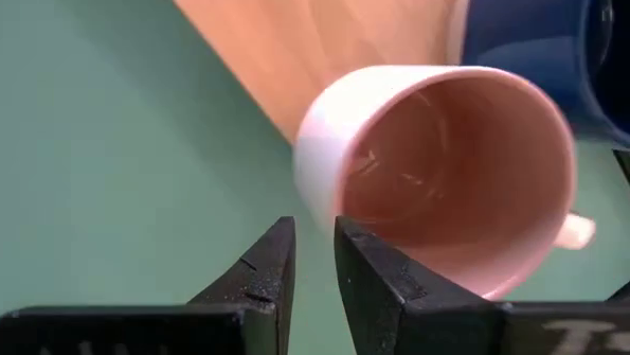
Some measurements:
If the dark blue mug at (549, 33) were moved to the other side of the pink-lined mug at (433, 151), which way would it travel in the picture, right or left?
Left.
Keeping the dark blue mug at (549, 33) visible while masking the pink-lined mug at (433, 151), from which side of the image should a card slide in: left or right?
Left.
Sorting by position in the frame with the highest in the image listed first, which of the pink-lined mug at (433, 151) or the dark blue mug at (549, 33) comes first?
The dark blue mug.
